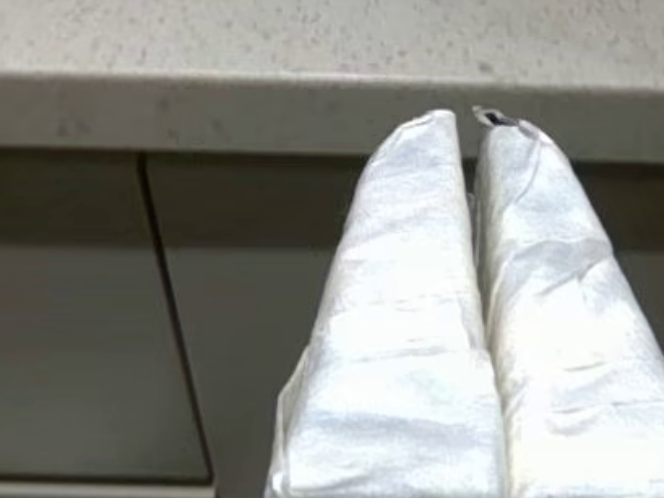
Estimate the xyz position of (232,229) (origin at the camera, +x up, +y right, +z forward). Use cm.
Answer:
(0.8, -4.2, 44.3)

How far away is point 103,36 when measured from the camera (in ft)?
1.162

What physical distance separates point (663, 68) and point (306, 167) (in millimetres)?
138

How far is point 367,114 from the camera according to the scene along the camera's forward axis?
1.173ft

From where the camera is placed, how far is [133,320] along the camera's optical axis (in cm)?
51.6

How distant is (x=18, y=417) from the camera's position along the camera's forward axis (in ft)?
2.006

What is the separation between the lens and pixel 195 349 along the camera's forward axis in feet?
1.757

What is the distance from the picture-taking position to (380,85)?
0.344 metres

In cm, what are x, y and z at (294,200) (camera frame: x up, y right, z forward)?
(2.0, -1.5, 42.2)

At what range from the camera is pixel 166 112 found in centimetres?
36.4

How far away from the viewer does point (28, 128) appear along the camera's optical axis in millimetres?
373

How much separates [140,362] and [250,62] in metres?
0.250

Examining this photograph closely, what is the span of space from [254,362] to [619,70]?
26.6cm

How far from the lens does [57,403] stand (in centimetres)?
59.5

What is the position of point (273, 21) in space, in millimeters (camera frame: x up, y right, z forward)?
(77, -20, 355)
